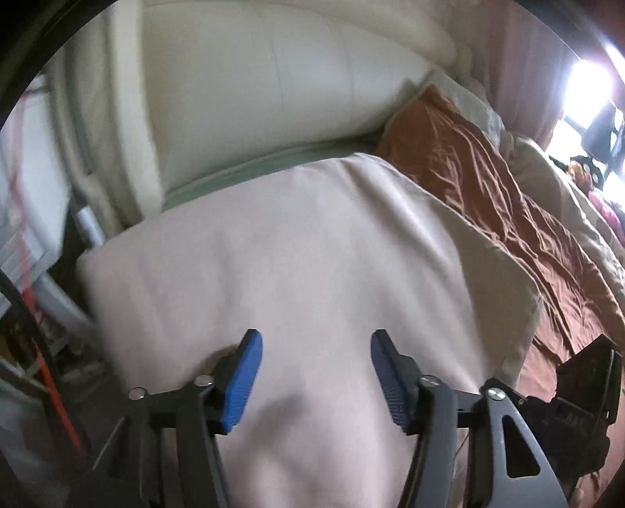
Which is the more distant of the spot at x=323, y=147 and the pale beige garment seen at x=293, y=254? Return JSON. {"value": "spot at x=323, y=147"}
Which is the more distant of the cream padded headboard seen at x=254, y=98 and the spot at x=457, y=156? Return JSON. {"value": "spot at x=457, y=156"}
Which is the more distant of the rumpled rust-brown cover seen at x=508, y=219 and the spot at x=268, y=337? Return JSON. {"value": "rumpled rust-brown cover seen at x=508, y=219"}
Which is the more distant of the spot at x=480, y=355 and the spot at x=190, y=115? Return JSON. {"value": "spot at x=190, y=115"}
